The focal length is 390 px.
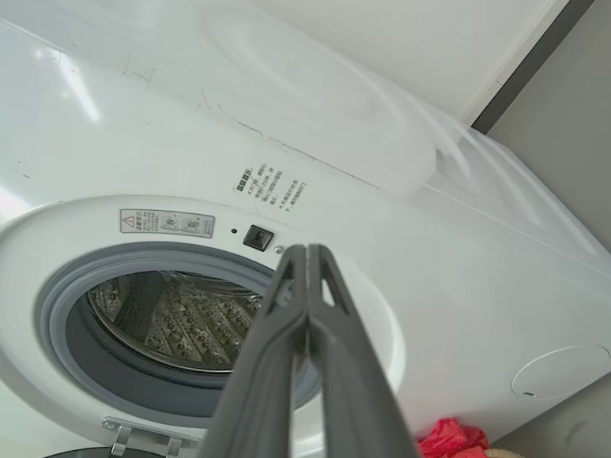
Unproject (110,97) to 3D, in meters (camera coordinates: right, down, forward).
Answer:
(-0.129, -0.087, 0.255)

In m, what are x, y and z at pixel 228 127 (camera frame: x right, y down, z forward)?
(-0.053, -0.070, 0.268)

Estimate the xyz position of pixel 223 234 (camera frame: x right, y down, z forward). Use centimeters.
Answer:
(-7.4, 0.5, 34.8)

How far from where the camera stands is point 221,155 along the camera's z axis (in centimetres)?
28.0

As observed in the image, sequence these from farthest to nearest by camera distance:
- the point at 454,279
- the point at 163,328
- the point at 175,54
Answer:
the point at 163,328
the point at 454,279
the point at 175,54

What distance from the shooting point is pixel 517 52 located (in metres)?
0.80

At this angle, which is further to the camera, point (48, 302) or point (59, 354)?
point (59, 354)

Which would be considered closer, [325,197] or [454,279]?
[325,197]

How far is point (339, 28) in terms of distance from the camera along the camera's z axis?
2.593 feet

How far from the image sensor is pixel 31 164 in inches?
11.15

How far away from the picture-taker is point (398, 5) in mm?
760

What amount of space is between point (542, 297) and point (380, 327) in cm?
16.0

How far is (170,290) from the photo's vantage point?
780 mm

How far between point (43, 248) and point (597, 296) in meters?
0.54

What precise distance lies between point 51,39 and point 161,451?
22.19 inches

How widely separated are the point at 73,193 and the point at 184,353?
432 millimetres

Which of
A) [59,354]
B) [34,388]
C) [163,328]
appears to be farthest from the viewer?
[163,328]

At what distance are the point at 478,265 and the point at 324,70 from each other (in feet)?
1.10

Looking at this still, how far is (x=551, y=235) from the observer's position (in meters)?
0.45

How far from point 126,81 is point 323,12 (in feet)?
2.10

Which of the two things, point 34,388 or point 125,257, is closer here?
point 125,257

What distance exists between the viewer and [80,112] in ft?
0.85

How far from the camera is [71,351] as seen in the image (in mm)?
455
